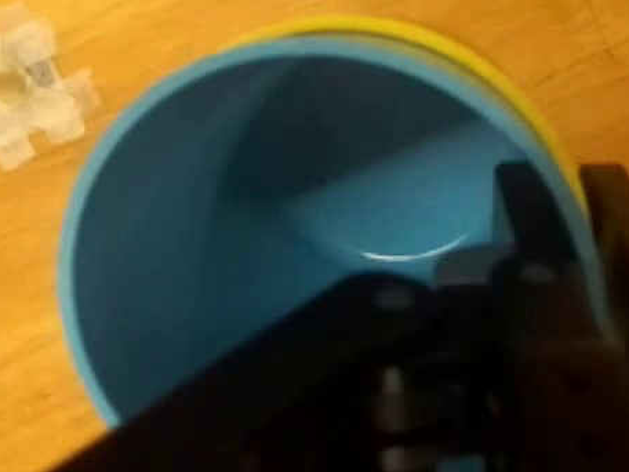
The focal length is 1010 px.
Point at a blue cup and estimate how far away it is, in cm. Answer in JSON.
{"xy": [288, 173], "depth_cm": 20.4}
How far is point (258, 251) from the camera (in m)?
0.200
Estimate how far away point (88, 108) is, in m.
0.326
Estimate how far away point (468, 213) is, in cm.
21.0
